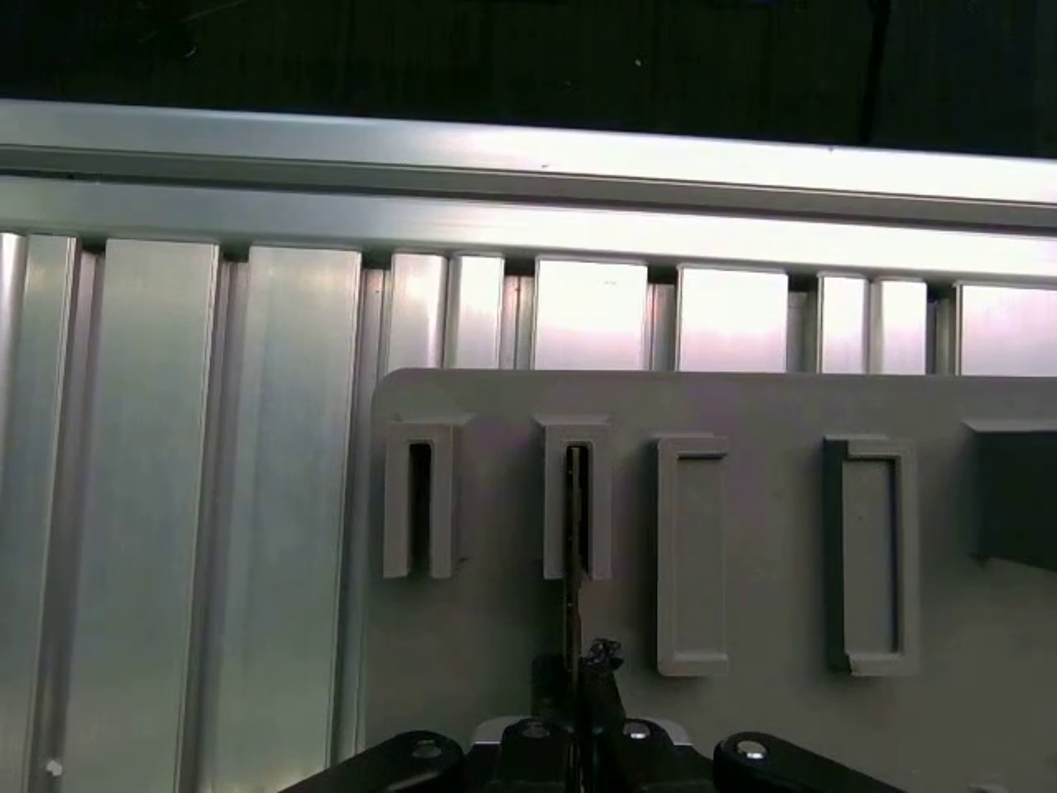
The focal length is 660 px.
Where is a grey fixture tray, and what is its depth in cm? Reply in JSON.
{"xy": [795, 585], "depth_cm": 17.1}
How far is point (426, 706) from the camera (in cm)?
16.9
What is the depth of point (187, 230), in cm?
17.9
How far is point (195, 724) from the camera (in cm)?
17.3
